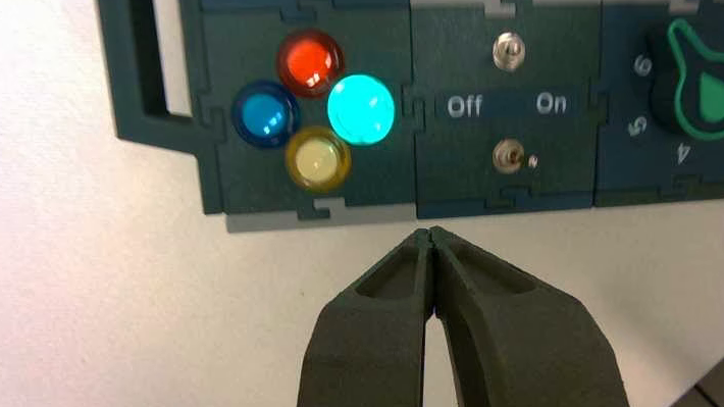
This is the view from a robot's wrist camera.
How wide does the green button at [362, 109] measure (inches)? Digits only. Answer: 1.3
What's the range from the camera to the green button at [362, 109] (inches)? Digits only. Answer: 8.6
